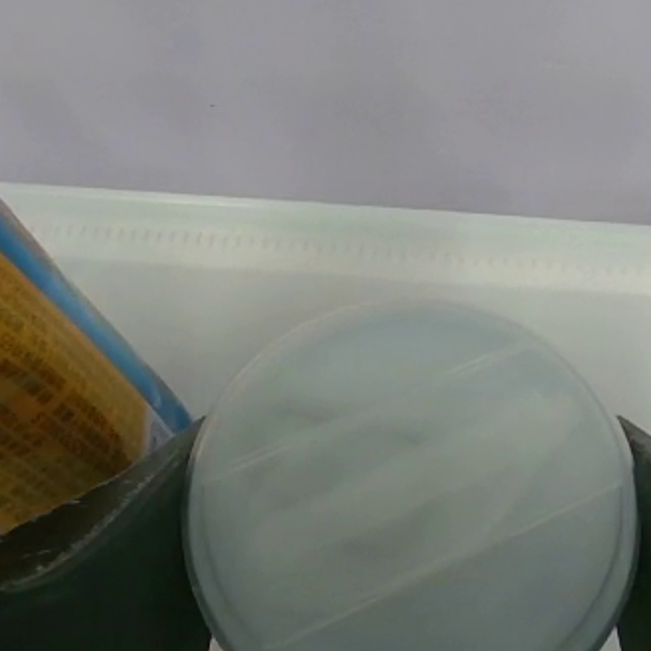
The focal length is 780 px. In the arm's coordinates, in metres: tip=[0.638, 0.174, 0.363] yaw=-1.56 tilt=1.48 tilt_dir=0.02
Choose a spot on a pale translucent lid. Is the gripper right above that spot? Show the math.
Pale translucent lid: pixel (412, 515)
Where the gripper would land: (413, 437)
Offset right in the image ≈ 0.002 m
Offset up in the image ≈ -0.027 m
Image right, in the arm's axes = (cos(yaw), sin(yaw)) = (cos(-1.56), sin(-1.56)) = (0.011, -1.000)
Image up, in the arm's axes = (-sin(yaw), cos(yaw)) = (1.000, 0.011)
Move = offset right × image right + offset up × image up = 0.002 × (0.011, -1.000) + (-0.027) × (1.000, 0.011) = (-0.027, -0.002) m
Goal = tip + move = (0.638, 0.174) + (-0.027, -0.002) = (0.611, 0.172) m
Length of the move = √((-0.027)² + (-0.002)²) = 0.027 m
Lined up (within 0.02 m)? 0.027 ≥ 0.02, so no
